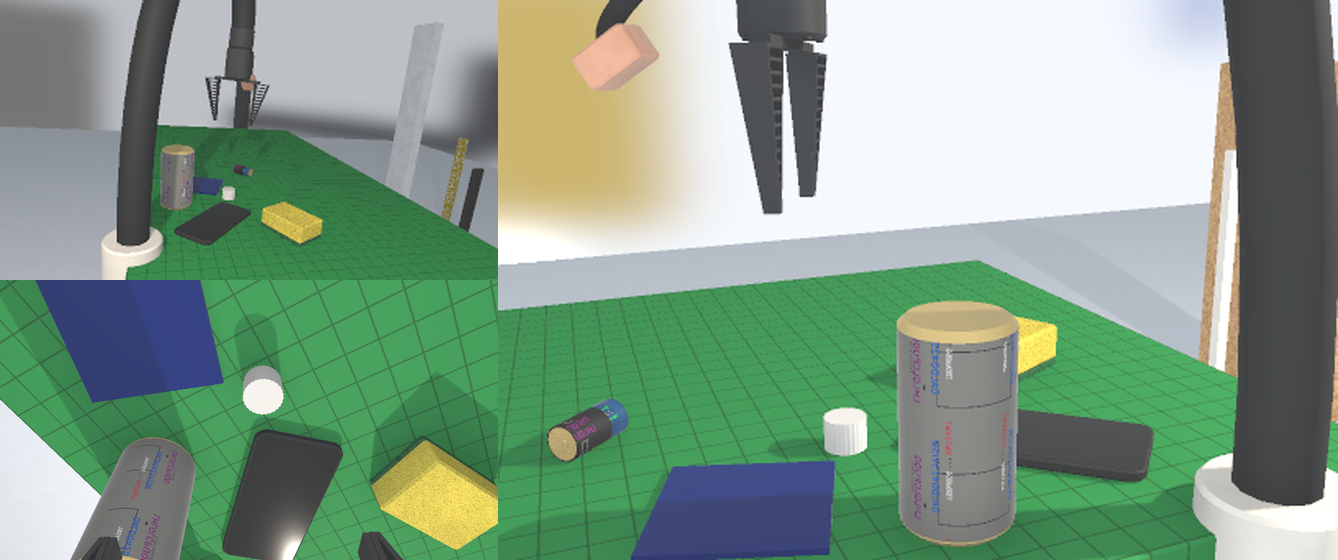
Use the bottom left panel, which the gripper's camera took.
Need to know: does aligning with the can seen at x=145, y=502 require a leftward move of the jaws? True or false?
True

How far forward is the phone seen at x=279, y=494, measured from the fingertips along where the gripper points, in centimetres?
16.1 centimetres

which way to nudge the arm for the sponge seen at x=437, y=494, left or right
Right

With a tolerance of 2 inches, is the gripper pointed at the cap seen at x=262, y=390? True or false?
True

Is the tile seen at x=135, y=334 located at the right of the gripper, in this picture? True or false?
False

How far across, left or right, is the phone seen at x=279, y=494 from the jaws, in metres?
Right 0.035 metres

